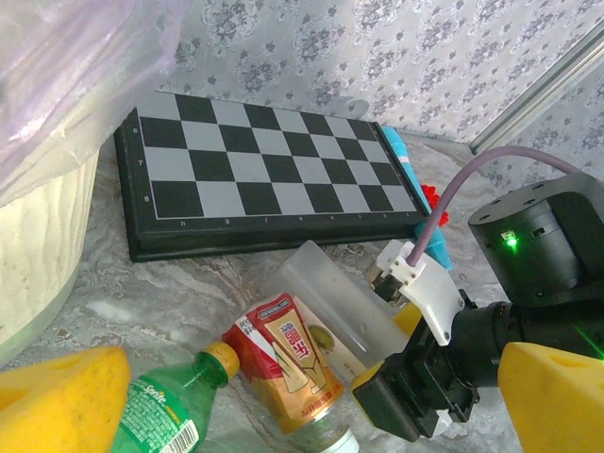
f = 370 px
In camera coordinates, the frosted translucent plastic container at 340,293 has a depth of 33 cm.
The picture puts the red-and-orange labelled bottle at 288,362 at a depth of 27 cm.
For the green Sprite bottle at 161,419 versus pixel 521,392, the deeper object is the green Sprite bottle at 161,419.
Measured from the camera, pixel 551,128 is 70 cm away.
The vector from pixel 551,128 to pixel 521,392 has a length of 78 cm.
